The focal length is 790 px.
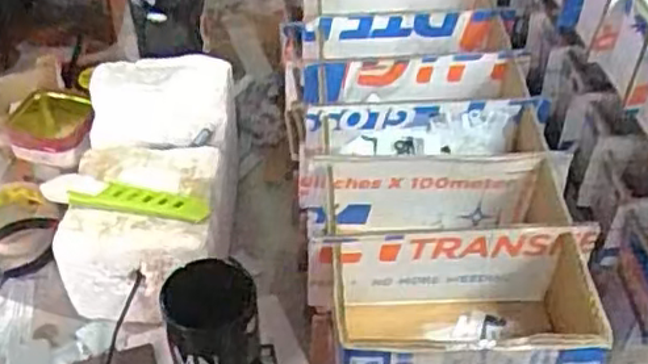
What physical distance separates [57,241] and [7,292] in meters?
0.133

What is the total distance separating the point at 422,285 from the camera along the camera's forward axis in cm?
55.0

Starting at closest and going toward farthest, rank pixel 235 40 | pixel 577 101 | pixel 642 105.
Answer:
pixel 642 105 < pixel 577 101 < pixel 235 40

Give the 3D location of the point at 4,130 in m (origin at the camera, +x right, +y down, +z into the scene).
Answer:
(-0.372, -0.060, 0.893)

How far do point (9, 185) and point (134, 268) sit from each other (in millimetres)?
270

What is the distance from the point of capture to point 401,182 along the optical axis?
58.8 centimetres

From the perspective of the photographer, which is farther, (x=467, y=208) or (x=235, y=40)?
(x=235, y=40)

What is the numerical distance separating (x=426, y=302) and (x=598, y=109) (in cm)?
21.3

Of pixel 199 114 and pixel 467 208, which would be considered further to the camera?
pixel 199 114

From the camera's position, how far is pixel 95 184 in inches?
28.21

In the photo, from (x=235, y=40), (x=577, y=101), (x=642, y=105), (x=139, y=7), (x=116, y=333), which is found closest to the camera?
(x=642, y=105)

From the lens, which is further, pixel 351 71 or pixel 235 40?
pixel 235 40

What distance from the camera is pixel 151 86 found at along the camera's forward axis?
0.805 metres

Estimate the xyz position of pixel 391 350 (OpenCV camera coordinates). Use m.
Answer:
(0.038, 0.096, 0.453)

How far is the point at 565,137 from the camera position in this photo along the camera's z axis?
658 millimetres

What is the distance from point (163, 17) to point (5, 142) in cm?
25.5

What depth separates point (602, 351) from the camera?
0.458 m

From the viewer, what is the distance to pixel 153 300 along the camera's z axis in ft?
2.390

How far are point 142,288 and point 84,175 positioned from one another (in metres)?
0.120

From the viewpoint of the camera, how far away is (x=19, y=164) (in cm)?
88.4

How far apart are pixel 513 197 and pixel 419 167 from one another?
0.243 ft

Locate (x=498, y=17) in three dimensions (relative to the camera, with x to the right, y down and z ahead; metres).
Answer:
(0.153, -0.145, 0.720)

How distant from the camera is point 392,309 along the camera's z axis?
1.855 feet
